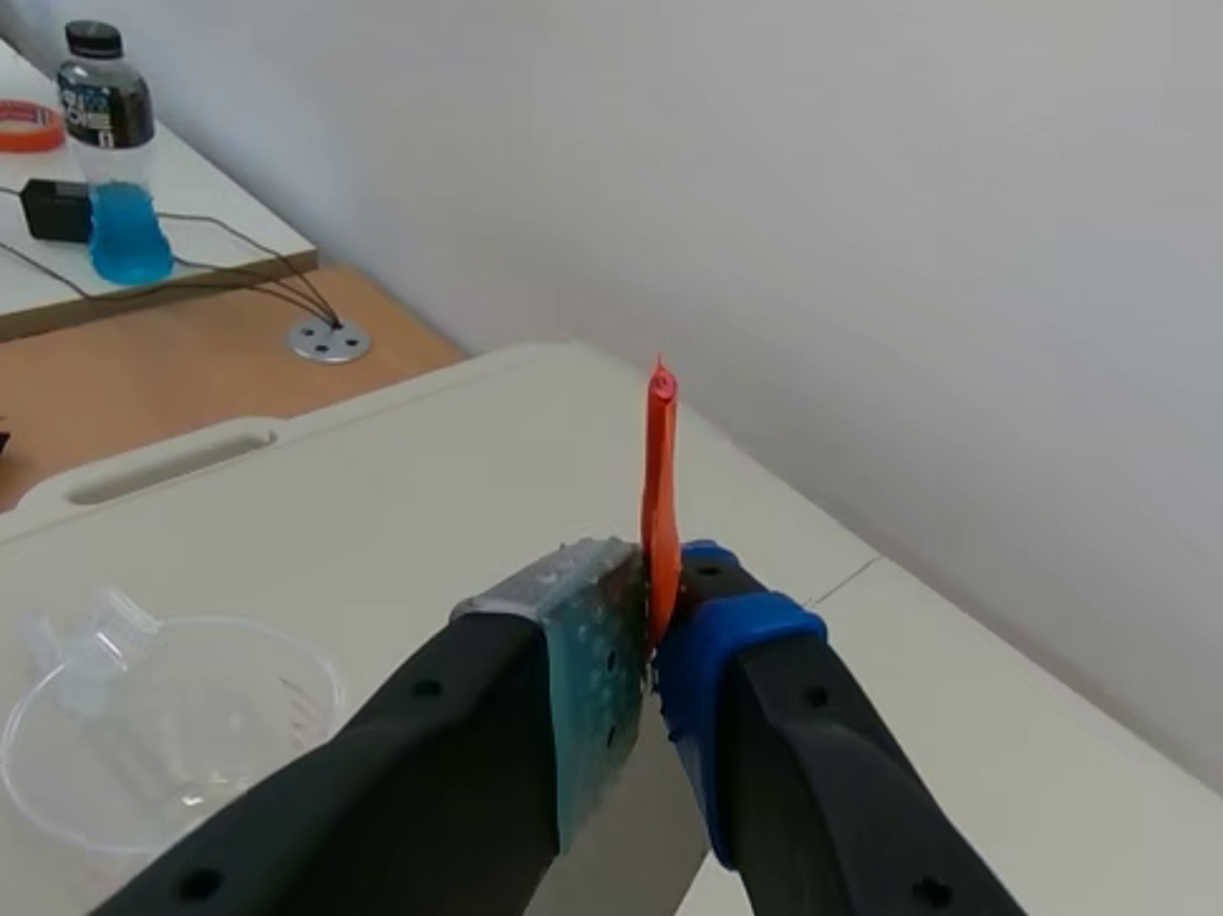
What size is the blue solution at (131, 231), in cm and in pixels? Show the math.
Actual size ≈ 9.0 cm
Endpoints: (131, 185), (131, 283)
Size in the image = 283 - 185 = 98 px
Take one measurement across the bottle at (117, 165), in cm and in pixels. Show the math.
Actual size ≈ 22.5 cm
Endpoints: (89, 20), (141, 283)
Size in the image = √((141 - 89)² + (283 - 20)²) = 268 px
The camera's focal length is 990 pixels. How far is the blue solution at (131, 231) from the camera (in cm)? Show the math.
Distance = focal length · actual size / size in the image = 990 · 9.0 / 98 = 90.9 cm
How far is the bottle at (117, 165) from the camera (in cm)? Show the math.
Distance = focal length · actual size / size in the image = 990 · 22.5 / 268 = 83.1 cm
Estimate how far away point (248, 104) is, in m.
1.053
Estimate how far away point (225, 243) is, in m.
1.017
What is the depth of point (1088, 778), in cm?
49.9
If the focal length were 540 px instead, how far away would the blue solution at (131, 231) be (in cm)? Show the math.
Distance = focal length · actual size / size in the image = 540 · 9.0 / 98 = 49.6 cm
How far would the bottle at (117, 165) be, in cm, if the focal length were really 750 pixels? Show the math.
Distance = focal length · actual size / size in the image = 750 · 22.5 / 268 = 63.0 cm
